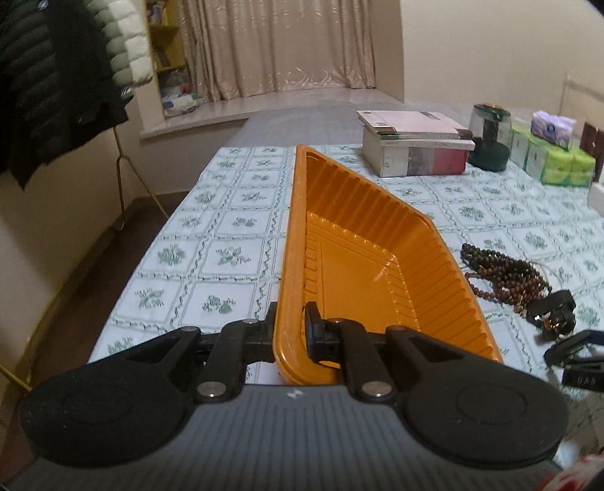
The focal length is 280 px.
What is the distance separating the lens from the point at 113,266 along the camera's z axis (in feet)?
3.87

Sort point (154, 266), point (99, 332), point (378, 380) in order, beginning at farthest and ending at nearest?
point (99, 332) > point (154, 266) > point (378, 380)

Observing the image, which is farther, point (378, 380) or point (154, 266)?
point (154, 266)

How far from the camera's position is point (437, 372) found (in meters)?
0.06

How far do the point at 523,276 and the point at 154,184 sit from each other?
1.74 meters

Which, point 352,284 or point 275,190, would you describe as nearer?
point 352,284

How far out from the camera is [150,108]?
4.514 ft

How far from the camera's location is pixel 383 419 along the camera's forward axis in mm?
48

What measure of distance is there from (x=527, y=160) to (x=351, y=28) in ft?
5.29

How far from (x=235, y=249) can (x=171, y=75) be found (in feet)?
6.23

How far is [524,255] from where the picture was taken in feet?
1.06

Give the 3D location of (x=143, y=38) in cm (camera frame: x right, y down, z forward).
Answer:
(-53.5, -70.9, 69.7)

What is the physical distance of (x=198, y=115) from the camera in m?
1.46

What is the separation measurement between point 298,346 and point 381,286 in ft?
0.62

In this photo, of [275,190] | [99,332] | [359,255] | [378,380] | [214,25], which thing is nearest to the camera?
[378,380]

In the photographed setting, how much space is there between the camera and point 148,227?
4.679 ft

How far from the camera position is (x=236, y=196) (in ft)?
1.70

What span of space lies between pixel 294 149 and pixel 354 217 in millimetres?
445

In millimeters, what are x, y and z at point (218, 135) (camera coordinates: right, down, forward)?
(-397, -541, 1366)

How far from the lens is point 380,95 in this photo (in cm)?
147.0

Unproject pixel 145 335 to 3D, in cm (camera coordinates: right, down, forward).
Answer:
(-16.8, 10.9, 27.3)

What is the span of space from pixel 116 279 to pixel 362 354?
1343 mm

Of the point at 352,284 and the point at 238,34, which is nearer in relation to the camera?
the point at 352,284
